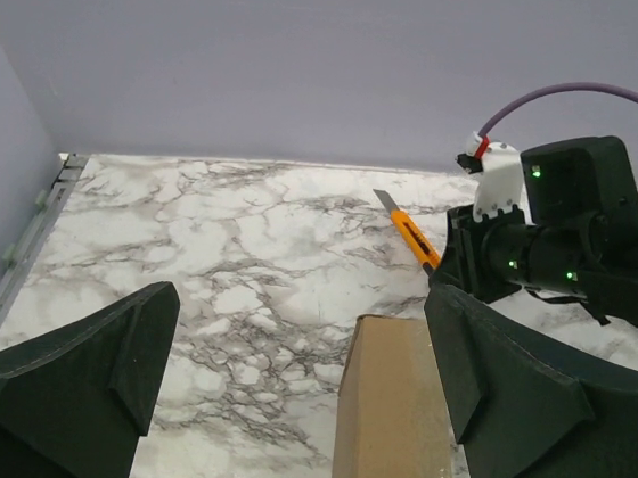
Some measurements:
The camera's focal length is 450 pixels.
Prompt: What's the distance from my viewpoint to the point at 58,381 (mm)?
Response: 84 millimetres

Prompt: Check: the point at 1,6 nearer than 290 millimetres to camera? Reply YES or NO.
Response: NO

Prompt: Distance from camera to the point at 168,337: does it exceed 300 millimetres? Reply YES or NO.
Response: NO

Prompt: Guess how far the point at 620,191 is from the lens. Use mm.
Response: 318 millimetres

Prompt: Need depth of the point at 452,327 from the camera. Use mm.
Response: 128 millimetres

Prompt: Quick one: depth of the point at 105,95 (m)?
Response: 0.633 metres

